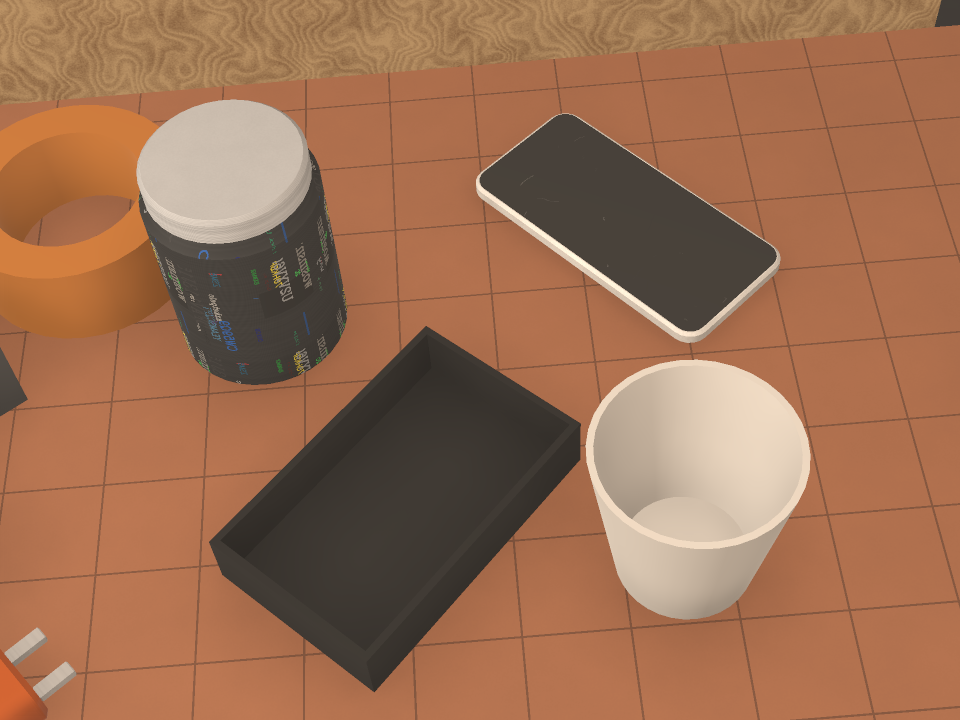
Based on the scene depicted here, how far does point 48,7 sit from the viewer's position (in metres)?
1.240

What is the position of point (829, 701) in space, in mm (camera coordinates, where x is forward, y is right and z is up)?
(621, 145, -142)

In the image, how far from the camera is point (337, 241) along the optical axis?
0.780 meters

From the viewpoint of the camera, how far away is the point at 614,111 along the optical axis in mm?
825

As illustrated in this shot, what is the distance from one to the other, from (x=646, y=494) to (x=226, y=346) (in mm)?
206

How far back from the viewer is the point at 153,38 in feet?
4.179

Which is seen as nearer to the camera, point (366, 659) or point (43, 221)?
point (366, 659)

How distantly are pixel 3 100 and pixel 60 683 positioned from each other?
81.8 centimetres

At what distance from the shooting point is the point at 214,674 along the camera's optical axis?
642 mm

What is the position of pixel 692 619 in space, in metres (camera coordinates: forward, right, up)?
(0.646, 0.092, -0.112)

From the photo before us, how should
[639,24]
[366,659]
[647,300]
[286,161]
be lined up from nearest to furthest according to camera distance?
[366,659] < [286,161] < [647,300] < [639,24]

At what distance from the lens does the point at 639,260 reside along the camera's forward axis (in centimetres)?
75.2

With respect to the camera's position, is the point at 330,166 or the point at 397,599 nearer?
the point at 397,599

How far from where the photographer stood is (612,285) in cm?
74.5

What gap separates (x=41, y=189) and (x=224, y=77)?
55.0cm

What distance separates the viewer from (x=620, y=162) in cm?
79.1

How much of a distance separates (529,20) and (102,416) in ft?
2.243
